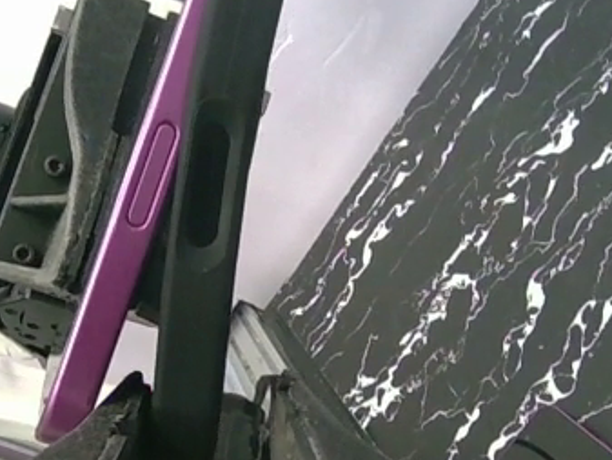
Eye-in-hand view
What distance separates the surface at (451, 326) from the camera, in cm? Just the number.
59.7
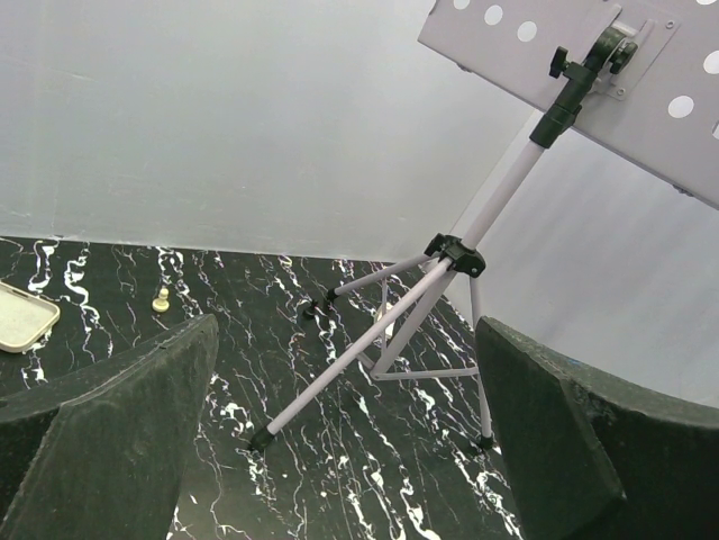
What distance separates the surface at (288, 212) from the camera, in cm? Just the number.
79.3
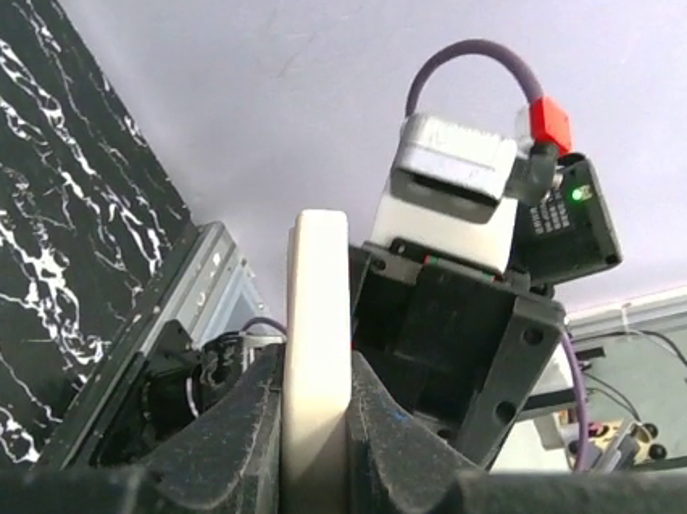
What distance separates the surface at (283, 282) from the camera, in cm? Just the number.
87.6
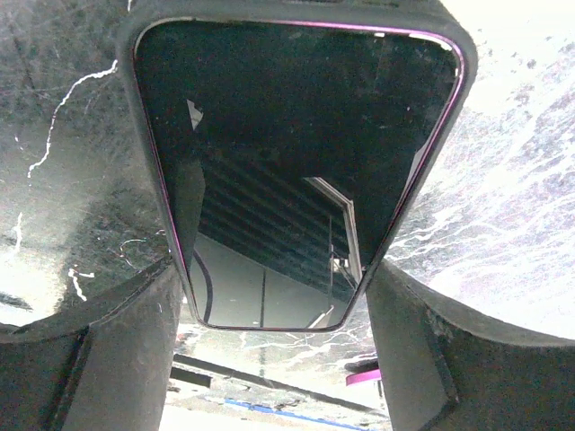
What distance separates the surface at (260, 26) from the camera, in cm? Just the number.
6.6
